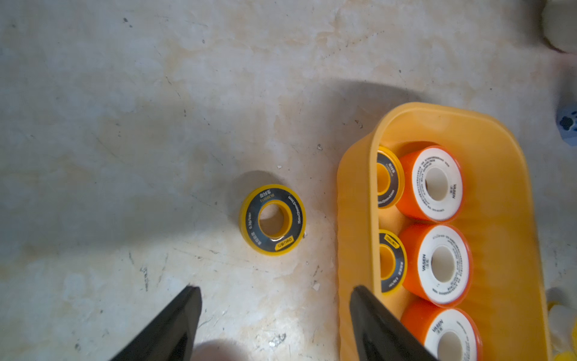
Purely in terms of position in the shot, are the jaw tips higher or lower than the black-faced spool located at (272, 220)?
lower
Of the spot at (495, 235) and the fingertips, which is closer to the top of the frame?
the spot at (495, 235)
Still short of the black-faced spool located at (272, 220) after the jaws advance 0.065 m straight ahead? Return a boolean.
true
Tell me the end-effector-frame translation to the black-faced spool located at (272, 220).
left 0.008 m / down 0.023 m / forward 0.084 m
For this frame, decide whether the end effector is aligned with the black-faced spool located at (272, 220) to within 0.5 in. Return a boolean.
false
